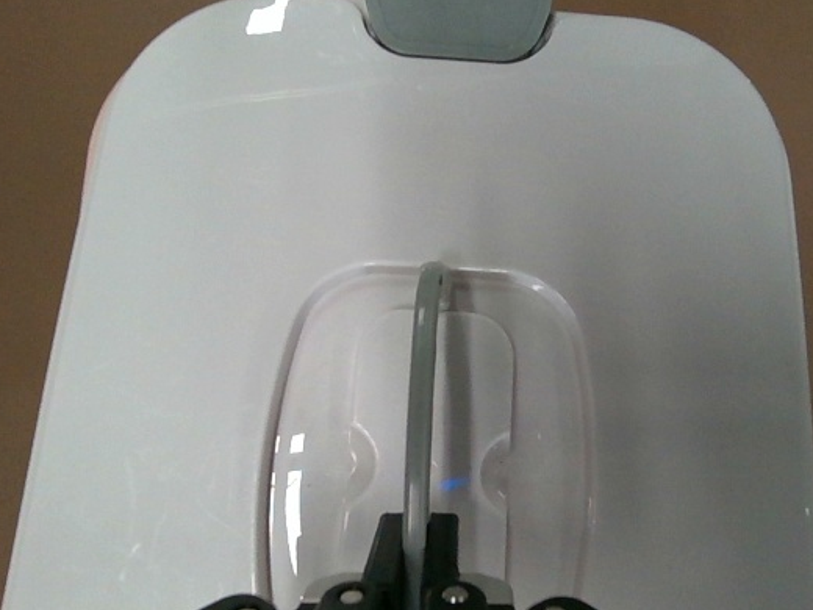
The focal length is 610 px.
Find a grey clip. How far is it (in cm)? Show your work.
Position in the image: (424, 17)
Opposite edges: (368, 12), (546, 25)
Size in pixels = √((546 − 368)² + (25 − 12)²) = 178 px
True size ≈ 6.2 cm
Depth = focal length × true size ÷ size in pixels = 610 × 6.2 ÷ 178 = 21.2 cm
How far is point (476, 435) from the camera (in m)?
0.184
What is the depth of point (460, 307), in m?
0.194
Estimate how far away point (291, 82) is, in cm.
21.1
